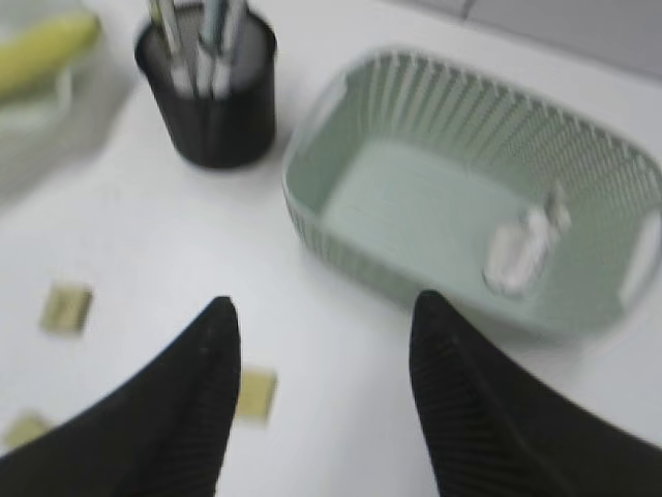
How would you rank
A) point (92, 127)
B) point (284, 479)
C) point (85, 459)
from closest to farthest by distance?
point (85, 459) → point (284, 479) → point (92, 127)

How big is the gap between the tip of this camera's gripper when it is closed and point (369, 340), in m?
0.21

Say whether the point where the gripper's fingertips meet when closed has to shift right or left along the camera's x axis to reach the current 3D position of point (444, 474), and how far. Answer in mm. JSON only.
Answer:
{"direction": "right", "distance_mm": 22}

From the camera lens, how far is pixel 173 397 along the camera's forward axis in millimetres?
77

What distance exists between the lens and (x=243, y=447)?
0.974 feet

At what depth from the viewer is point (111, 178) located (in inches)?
13.75

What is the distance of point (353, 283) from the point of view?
338 mm

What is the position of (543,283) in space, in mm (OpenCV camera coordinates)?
(142, 36, 344)

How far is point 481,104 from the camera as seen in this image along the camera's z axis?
1.090 feet

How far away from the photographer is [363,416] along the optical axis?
30.9cm

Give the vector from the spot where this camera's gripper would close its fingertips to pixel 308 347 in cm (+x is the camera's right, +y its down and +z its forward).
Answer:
(-1.4, 4.9, 19.9)

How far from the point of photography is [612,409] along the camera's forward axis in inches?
12.79

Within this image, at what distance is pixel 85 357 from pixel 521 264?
280 millimetres

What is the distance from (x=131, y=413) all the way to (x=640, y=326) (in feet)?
1.19

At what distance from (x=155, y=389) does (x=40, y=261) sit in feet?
0.95

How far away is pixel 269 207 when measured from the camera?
0.35 meters

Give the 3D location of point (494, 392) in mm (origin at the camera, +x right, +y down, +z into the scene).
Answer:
(25, 25, 78)

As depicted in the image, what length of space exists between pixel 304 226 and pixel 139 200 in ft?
0.45

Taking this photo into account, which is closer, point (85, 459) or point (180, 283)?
point (85, 459)

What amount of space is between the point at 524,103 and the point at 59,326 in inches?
12.30

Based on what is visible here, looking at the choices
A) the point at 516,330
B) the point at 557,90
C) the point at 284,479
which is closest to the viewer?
the point at 516,330

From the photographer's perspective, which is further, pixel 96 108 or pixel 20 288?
pixel 96 108

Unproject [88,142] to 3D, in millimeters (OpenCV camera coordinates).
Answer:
(-171, -61, 358)

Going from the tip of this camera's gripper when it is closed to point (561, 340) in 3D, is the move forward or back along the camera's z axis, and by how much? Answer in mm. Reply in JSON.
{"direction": "forward", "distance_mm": 135}

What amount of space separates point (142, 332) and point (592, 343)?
0.29 m

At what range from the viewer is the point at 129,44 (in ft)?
1.29

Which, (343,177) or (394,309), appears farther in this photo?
(343,177)
